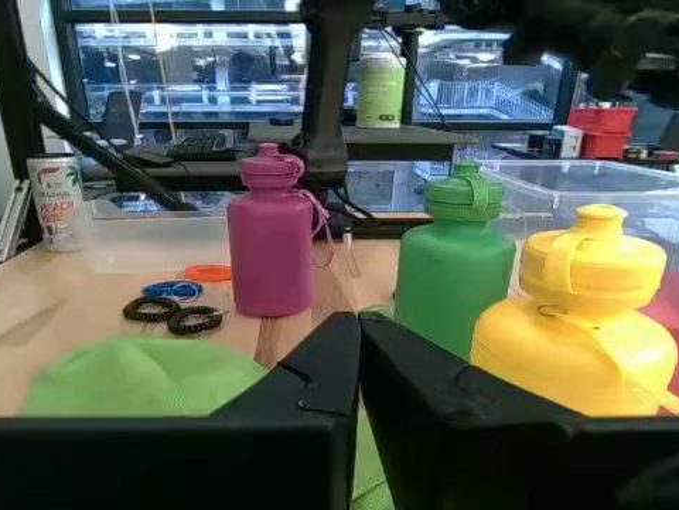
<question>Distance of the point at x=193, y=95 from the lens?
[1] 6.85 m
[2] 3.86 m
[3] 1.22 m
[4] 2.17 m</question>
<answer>4</answer>
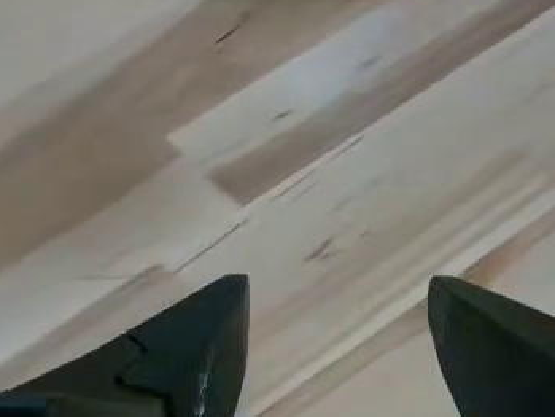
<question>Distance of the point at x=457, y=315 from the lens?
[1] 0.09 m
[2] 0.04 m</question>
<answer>1</answer>
